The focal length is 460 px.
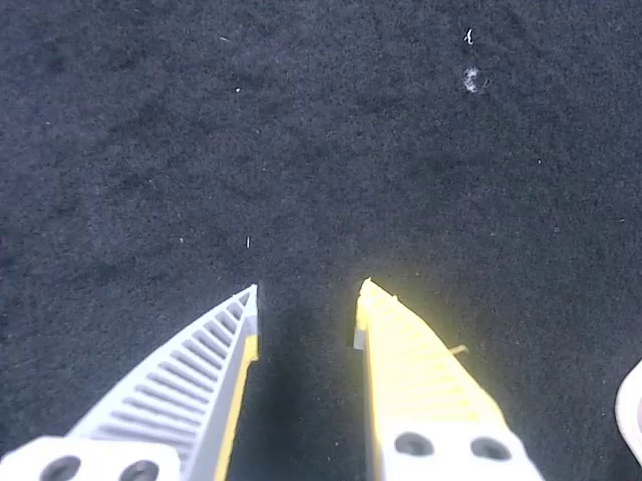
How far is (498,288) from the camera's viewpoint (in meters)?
0.184

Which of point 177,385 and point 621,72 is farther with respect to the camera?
point 621,72

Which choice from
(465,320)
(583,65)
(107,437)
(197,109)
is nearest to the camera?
(107,437)

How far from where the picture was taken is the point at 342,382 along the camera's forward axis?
163 millimetres

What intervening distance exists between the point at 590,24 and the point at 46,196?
9.38 inches

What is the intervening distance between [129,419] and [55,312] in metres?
0.075

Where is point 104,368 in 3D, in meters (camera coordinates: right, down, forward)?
(-0.064, 0.042, 0.143)

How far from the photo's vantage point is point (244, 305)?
12.3 centimetres

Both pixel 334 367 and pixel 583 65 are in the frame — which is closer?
pixel 334 367

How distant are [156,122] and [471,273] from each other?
130 mm

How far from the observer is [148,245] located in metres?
0.150

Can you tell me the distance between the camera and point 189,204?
15.4 centimetres

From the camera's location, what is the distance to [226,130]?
160mm

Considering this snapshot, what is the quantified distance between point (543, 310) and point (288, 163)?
121 mm

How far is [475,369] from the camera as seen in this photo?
17.8 centimetres

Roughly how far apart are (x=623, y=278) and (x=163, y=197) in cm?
19.6

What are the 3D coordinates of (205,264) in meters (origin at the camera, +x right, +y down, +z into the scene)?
(-0.035, 0.010, 0.154)

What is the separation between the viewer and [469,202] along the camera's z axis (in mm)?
184

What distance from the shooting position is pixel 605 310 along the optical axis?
0.197 metres

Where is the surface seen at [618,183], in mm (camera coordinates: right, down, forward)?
(139, -23, 206)

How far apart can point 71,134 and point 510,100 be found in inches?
6.68

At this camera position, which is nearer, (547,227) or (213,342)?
(213,342)

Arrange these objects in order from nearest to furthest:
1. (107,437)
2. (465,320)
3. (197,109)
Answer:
1. (107,437)
2. (197,109)
3. (465,320)
